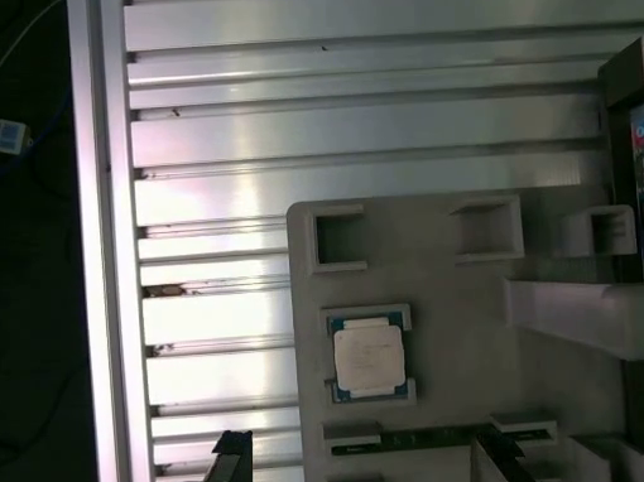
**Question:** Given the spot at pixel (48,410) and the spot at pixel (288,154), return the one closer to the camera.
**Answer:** The spot at pixel (288,154).

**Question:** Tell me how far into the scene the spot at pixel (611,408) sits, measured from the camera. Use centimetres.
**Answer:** 32.4 centimetres.

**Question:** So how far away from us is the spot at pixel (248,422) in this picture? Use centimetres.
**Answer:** 33.0 centimetres.

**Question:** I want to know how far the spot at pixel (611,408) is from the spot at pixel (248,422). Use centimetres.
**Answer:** 24.3 centimetres.

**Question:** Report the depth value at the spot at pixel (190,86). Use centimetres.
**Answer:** 34.1 centimetres.

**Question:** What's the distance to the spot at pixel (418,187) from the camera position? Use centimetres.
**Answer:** 33.7 centimetres.

